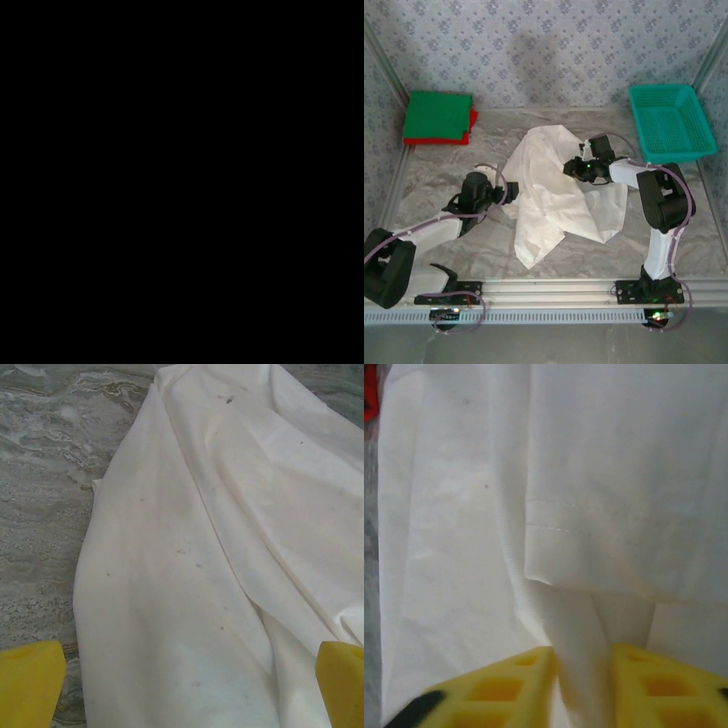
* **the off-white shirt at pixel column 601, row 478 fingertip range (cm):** 6.7
